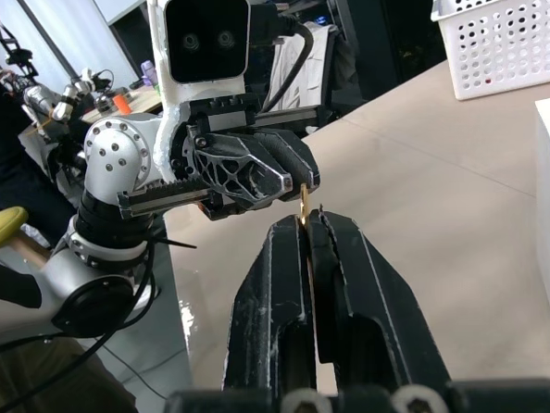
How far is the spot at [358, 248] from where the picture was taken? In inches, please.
I'd estimate 3.0 in.
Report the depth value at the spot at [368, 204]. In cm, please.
The depth is 45.2 cm.
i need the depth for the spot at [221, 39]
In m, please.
Maybe 0.185 m.
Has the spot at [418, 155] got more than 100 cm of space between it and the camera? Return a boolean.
False
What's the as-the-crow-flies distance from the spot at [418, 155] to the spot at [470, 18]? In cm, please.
Roughly 19.5 cm in a straight line.
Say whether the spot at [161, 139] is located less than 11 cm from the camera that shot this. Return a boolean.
False
